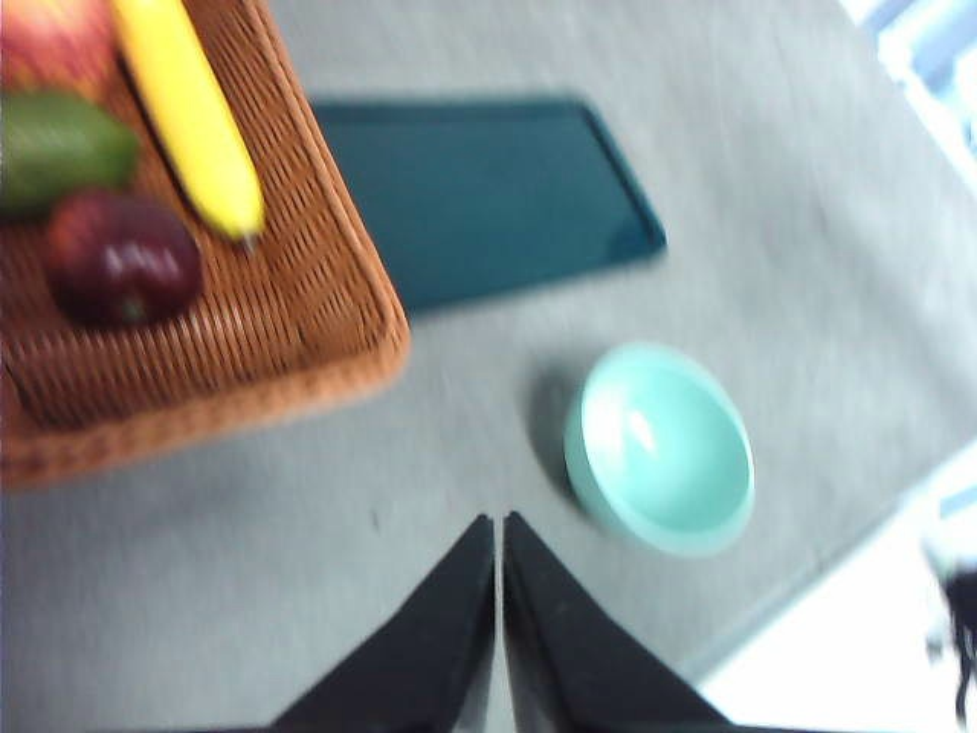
Question: Would an arrow drawn from the gripper pointing away from the apple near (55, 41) aim to the right or left?
Answer: right

Question: Going to the yellow banana and then back again, does the gripper move leftward first, in the camera's view?
Answer: yes

